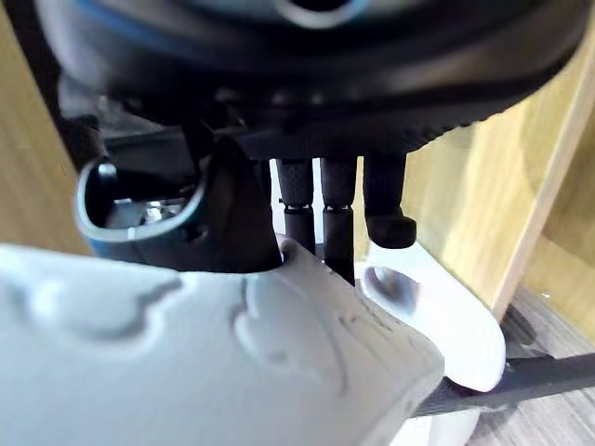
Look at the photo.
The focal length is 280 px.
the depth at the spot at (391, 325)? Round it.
approx. 0.08m
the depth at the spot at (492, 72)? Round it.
approx. 0.05m
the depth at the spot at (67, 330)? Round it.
approx. 0.05m
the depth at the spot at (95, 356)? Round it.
approx. 0.06m
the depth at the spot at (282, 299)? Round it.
approx. 0.06m
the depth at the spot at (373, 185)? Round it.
approx. 0.12m
